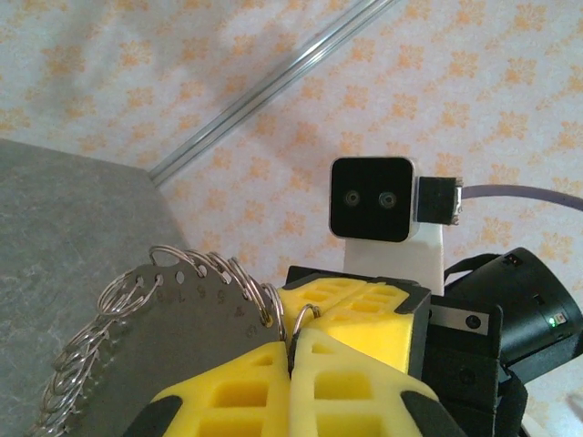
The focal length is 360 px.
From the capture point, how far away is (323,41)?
70.9 cm

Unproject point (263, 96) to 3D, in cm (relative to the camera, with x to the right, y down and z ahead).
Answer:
(-4.9, -25.9, 75.1)

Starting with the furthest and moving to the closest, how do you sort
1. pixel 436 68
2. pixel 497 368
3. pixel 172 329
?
pixel 436 68 → pixel 497 368 → pixel 172 329

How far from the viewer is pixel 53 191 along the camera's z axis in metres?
0.540

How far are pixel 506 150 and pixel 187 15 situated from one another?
22.34 inches

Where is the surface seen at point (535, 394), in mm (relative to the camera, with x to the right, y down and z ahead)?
(425, 301, 608)

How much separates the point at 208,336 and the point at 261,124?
702mm

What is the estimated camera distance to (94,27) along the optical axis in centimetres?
45.1

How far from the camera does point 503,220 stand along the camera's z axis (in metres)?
0.625

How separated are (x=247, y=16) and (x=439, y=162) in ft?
1.377

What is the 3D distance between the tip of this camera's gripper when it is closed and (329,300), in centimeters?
3.4

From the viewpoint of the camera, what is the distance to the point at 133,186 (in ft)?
2.399

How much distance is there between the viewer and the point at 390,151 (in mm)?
689

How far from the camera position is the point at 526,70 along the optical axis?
24.26 inches

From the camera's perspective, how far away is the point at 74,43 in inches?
17.86

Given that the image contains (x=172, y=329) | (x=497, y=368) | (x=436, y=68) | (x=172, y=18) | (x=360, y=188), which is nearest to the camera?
(x=172, y=329)

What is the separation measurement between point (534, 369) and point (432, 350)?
10.7 cm

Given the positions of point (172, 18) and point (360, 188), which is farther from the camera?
point (172, 18)

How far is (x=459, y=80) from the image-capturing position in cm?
65.1

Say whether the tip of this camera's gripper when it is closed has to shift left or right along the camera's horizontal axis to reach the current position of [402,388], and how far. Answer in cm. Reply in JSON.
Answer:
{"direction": "right", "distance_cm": 2.0}

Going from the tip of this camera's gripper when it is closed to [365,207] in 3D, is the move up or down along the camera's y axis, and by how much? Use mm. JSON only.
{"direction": "up", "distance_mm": 41}

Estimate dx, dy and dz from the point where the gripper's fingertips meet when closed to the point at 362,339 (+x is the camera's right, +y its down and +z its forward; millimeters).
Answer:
(20, -1, 8)

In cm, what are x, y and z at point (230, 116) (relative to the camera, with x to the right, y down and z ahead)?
(-12.3, -22.3, 77.1)

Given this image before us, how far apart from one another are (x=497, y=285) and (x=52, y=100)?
590mm

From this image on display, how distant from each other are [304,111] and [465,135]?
0.311 meters

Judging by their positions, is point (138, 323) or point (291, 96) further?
point (291, 96)

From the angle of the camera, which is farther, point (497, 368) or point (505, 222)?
point (505, 222)
